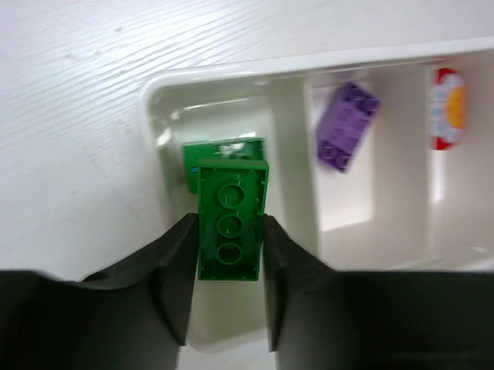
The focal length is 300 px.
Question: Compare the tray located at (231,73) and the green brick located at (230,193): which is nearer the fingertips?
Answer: Closer one's the green brick.

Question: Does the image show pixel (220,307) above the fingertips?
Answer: No.

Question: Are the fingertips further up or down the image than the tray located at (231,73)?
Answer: The fingertips are further down in the image.

